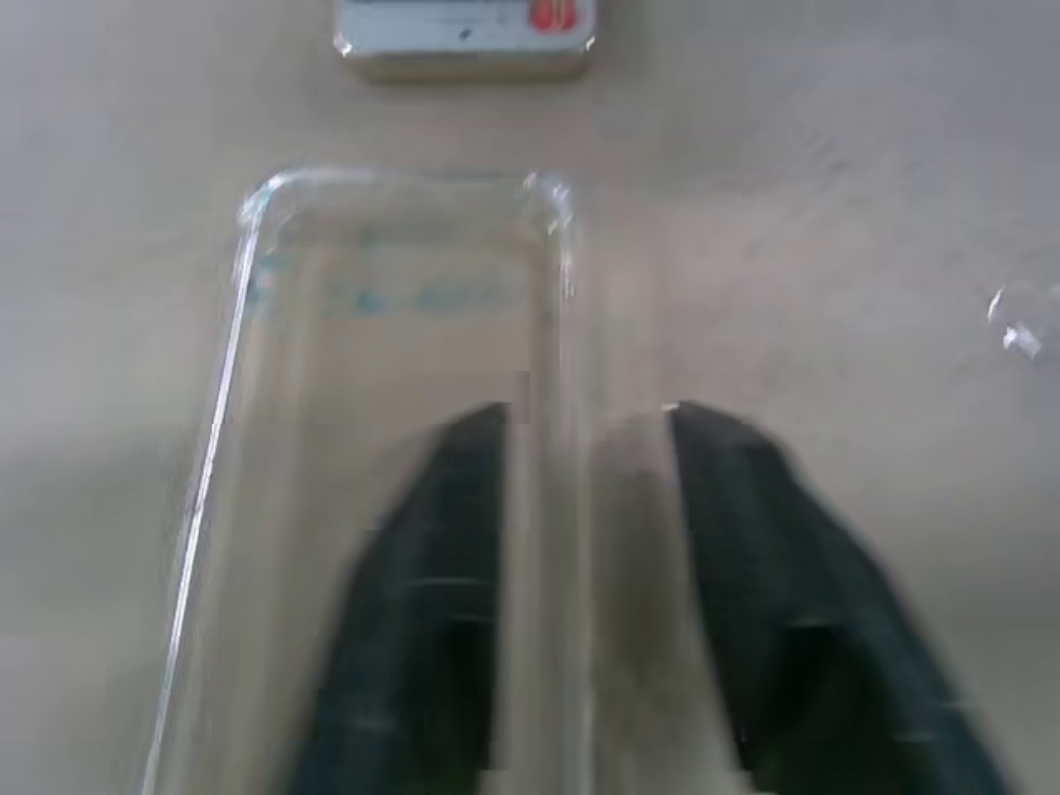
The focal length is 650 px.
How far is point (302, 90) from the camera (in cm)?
13.4
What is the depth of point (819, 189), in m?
0.128
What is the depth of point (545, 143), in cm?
13.0
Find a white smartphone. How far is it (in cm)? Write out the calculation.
Pixel: (414, 40)
Opposite edges: (335, 39), (593, 39)
Apparent span = 593 - 335 = 258 px
Real span ≈ 5.5 cm
Distance = focal length × real span / apparent span = 650 × 5.5 / 258 = 13.9 cm
